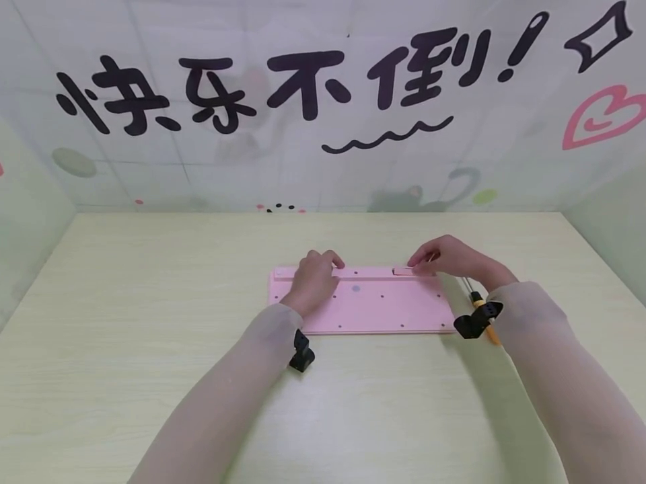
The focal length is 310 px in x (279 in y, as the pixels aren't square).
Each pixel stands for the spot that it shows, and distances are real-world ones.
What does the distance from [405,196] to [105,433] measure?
0.60 metres

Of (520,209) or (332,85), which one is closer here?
(332,85)

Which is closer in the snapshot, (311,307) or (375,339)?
(311,307)

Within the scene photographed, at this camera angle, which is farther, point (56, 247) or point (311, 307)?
point (56, 247)

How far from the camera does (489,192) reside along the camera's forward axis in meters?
0.62

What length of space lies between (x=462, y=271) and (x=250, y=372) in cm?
30.5

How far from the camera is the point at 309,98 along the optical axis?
418 mm

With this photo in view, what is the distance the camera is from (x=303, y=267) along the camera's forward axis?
1.513ft

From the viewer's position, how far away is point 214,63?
36.7cm

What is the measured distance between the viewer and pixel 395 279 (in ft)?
1.68

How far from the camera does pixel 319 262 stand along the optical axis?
0.46m

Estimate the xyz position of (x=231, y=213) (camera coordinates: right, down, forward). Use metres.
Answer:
(-0.181, -0.062, 0.609)

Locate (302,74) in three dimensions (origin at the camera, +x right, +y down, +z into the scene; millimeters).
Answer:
(-26, -232, 389)

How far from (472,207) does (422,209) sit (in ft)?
0.33

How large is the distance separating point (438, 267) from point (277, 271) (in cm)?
24.1

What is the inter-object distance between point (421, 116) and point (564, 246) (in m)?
0.39

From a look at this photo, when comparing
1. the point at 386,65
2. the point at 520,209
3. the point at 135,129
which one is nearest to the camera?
the point at 386,65

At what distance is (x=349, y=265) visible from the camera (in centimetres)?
51.9

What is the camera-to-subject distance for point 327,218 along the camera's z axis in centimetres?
60.2

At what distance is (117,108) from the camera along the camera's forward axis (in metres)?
0.40

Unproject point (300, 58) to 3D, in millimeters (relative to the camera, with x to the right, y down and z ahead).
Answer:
(-28, -243, 371)

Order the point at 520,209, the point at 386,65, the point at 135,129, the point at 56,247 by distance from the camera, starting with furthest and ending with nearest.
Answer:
1. the point at 520,209
2. the point at 56,247
3. the point at 135,129
4. the point at 386,65

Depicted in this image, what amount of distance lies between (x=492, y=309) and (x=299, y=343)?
23.2 centimetres
